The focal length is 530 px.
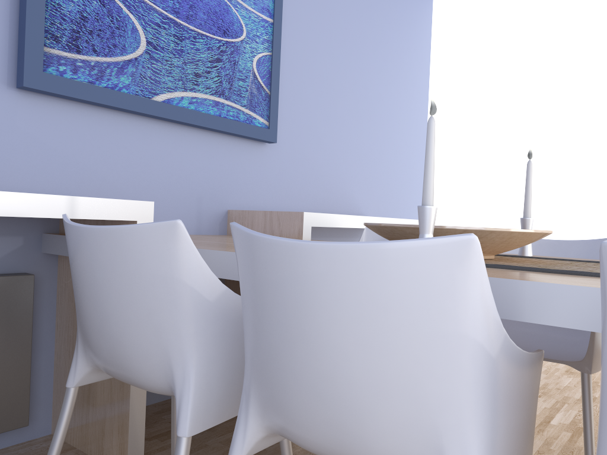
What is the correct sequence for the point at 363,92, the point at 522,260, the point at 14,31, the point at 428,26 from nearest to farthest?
the point at 522,260 → the point at 14,31 → the point at 363,92 → the point at 428,26

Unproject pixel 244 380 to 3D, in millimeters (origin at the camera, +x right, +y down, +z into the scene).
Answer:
(-107, 277, 954)

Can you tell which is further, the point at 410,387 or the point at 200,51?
the point at 200,51

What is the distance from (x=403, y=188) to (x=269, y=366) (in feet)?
10.6

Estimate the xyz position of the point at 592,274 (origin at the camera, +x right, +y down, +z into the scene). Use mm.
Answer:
(555, 89, 1009)

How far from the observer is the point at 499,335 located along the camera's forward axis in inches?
28.8

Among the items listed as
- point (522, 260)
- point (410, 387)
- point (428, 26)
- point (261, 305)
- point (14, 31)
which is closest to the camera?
point (410, 387)

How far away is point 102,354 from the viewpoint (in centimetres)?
117

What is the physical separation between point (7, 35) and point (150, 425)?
1.46m

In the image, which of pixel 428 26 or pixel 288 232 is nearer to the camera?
pixel 288 232

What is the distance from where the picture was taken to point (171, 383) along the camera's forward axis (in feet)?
3.52

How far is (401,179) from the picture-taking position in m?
3.93

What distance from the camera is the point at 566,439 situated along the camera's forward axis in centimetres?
203

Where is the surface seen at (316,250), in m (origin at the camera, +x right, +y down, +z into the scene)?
(0.02, 0.03, 0.73)

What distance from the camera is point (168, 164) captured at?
2.24 meters

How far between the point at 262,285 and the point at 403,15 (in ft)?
11.6

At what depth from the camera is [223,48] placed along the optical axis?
7.75 feet

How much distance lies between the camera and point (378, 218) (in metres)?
2.75

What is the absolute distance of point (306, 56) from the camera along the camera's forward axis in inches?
116

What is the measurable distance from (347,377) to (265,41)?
85.5 inches

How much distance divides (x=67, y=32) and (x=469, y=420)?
1.76m

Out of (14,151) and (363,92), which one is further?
(363,92)

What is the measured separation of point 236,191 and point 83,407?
3.91ft
